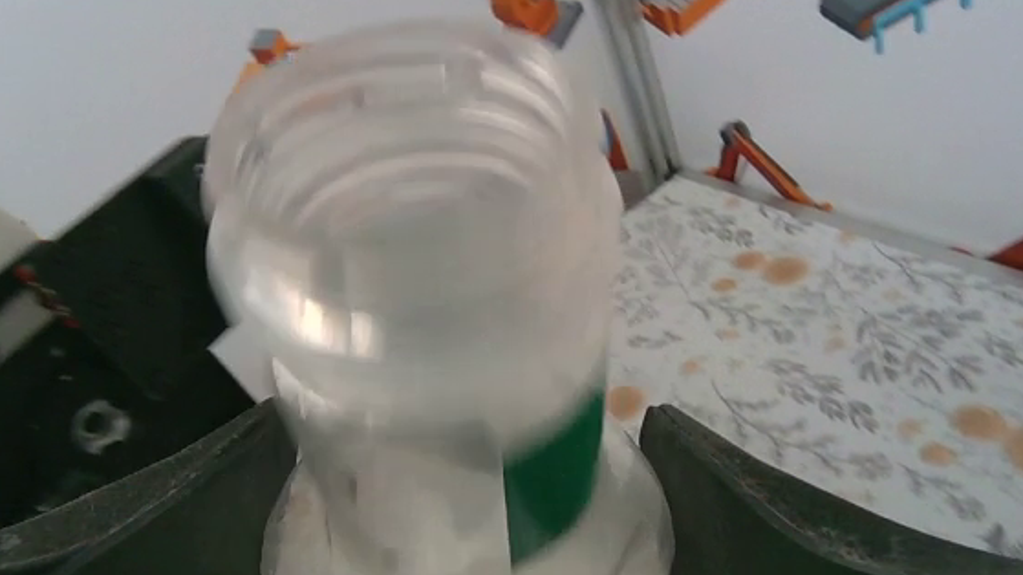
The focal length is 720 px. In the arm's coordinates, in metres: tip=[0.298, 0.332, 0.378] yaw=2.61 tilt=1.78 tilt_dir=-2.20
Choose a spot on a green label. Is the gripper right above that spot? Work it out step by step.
Green label: pixel (549, 482)
Spot straight below the gripper: below the image
Gap right in the image ≈ 0.019 m
Gap up in the image ≈ -0.035 m, after correcting for the viewing angle (in raw pixels, the point is above the landing spot)
Image right, in the arm's axes = (cos(yaw), sin(yaw)) = (cos(2.61), sin(2.61)) = (-0.862, 0.507)
Image up, in the arm's axes = (-sin(yaw), cos(yaw)) = (-0.507, -0.862)
Move = gap right * image right + gap up * image up = 0.019 * (-0.862, 0.507) + (-0.035) * (-0.507, -0.862) = (0.001, 0.040) m
Goal = tip + move = (0.298, 0.332) + (0.001, 0.040) = (0.299, 0.372) m
Length of the move = sqrt(0.001^2 + 0.040^2) = 0.040 m
Lined up (within 0.02 m)? 0.040 >= 0.02, so no
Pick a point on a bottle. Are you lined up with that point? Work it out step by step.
Bottle: pixel (443, 537)
Spot straight below the gripper: below the image
Gap right in the image ≈ 0.004 m
Gap up in the image ≈ -0.042 m, after correcting for the viewing angle (in raw pixels, the point is above the landing spot)
Image right, in the arm's axes = (cos(yaw), sin(yaw)) = (cos(2.61), sin(2.61)) = (-0.862, 0.507)
Image up, in the arm's axes = (-sin(yaw), cos(yaw)) = (-0.507, -0.862)
Move = gap right * image right + gap up * image up = 0.004 * (-0.862, 0.507) + (-0.042) * (-0.507, -0.862) = (0.018, 0.038) m
Goal = tip + move = (0.298, 0.332) + (0.018, 0.038) = (0.316, 0.370) m
Length of the move = sqrt(0.018^2 + 0.038^2) = 0.042 m
Lined up (within 0.02 m)? 0.042 >= 0.02, so no
